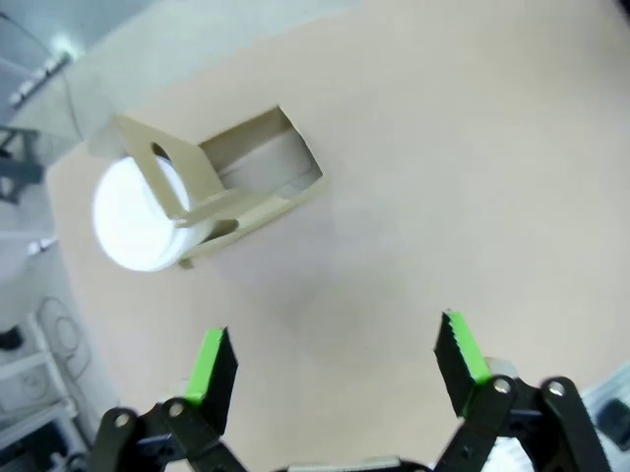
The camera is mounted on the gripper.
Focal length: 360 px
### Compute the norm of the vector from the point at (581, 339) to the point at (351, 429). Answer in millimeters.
328 mm

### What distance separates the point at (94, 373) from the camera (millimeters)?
1413 mm

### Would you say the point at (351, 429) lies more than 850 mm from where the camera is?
no

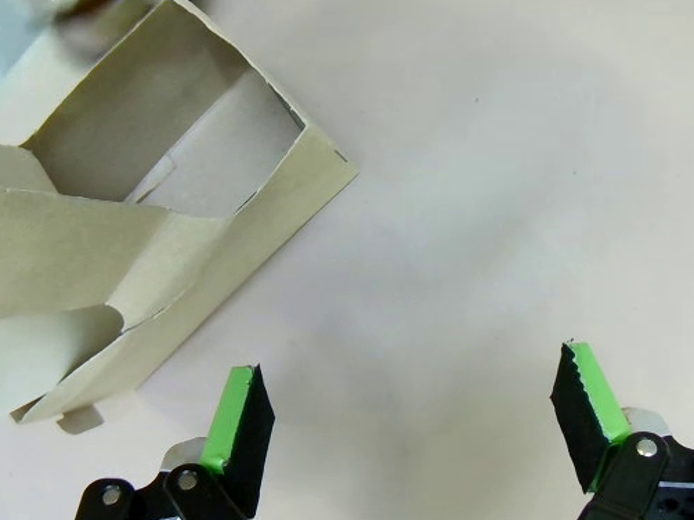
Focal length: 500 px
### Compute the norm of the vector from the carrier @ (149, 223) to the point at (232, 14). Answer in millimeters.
180 mm

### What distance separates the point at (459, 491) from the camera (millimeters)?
229 mm

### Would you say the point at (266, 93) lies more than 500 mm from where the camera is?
no

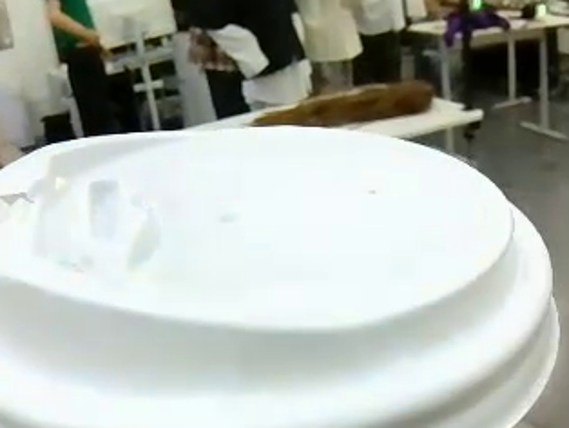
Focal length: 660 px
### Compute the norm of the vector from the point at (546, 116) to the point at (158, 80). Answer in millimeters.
3031 mm

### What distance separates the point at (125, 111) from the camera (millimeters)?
4702 mm

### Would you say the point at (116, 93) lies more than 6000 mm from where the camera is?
no

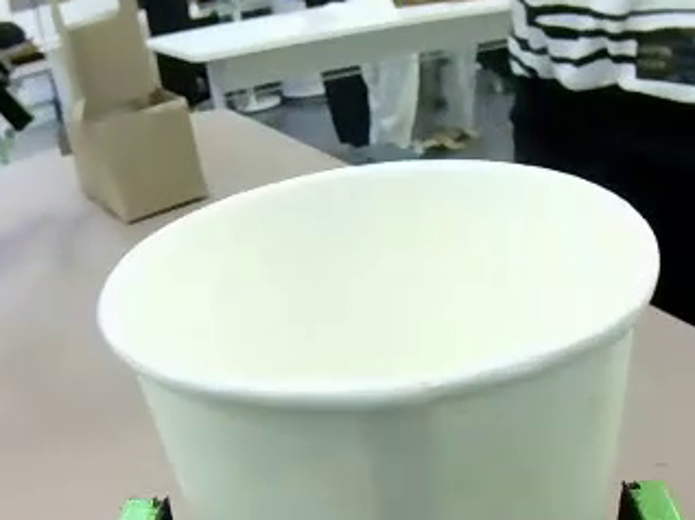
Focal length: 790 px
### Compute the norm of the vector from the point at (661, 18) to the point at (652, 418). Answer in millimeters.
269 mm

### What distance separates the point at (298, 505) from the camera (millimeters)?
100 mm

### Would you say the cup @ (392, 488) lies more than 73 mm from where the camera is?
yes

